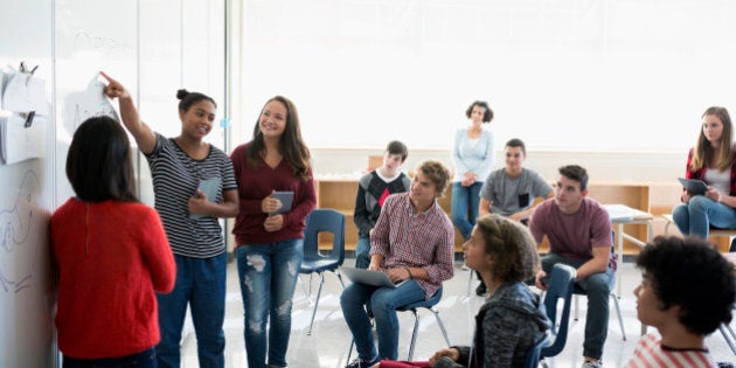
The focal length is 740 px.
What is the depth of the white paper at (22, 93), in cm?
195.8
